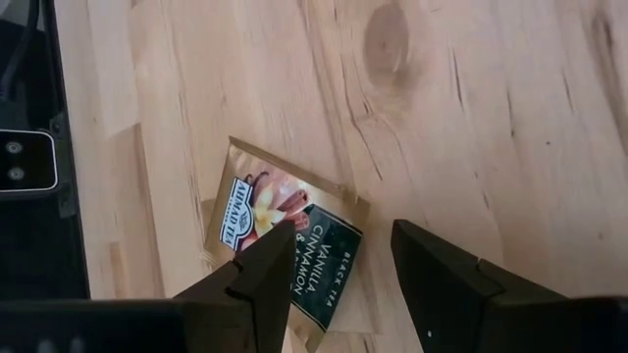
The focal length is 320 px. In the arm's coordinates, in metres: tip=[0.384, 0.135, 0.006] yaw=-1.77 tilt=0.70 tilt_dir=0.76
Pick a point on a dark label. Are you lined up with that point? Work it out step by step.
Dark label: pixel (325, 257)
Where the gripper would land if lowered straight down: (364, 229)
Gap right in the picture ~ -0.014 m
Gap up in the picture ~ -0.011 m
Picture right, in the arm's axes = (cos(yaw), sin(yaw)) = (cos(-1.77), sin(-1.77)) = (-0.198, -0.980)
Picture up, in the arm's axes = (-sin(yaw), cos(yaw)) = (0.980, -0.198)
Move = gap right * picture right + gap up * picture up = -0.014 * (-0.198, -0.980) + (-0.011) * (0.980, -0.198) = (-0.008, 0.016) m
Target = tip + move = (0.384, 0.135) + (-0.008, 0.016) = (0.376, 0.151) m
Distance to move = sqrt((-0.008)**2 + 0.016**2) = 0.018 m
Lined up (within 0.02 m)? 0.018 < 0.02, so yes
